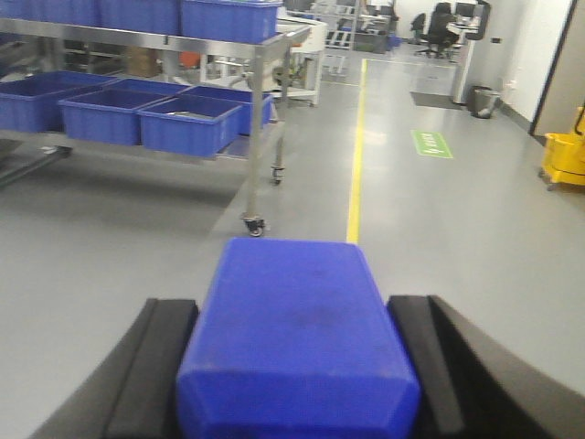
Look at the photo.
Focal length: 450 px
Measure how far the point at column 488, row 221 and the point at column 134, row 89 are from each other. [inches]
80.8 in
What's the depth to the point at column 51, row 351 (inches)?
53.7 in
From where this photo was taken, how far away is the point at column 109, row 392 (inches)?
3.1 in
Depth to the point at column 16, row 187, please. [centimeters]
248.7 cm
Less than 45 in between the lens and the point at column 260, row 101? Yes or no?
no
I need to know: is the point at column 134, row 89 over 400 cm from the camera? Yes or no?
no
